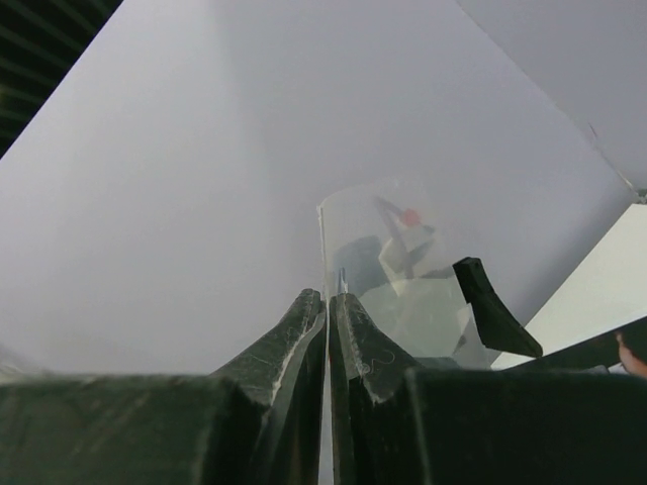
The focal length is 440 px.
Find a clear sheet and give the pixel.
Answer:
(386, 263)

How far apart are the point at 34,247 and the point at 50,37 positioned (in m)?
1.964

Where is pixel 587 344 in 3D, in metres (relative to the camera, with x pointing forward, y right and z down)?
(0.698, 0.432, 0.166)

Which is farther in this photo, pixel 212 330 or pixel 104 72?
pixel 212 330

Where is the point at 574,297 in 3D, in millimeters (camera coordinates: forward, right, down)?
(795, 466, 102)

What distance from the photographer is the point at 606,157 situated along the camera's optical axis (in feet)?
2.787

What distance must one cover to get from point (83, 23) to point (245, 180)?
2.151m

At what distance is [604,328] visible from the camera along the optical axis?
692mm

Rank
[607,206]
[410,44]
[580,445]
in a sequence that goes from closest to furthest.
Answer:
[580,445]
[410,44]
[607,206]

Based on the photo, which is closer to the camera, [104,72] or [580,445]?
[580,445]

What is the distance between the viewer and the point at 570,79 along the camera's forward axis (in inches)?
28.49

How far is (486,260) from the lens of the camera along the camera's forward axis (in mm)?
867

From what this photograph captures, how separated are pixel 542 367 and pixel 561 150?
1.369ft

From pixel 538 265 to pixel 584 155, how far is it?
236 mm

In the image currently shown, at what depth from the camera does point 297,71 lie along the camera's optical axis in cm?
75.8

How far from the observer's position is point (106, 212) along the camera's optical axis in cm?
76.7

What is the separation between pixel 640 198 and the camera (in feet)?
2.750

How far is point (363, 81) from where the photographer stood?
2.536 ft
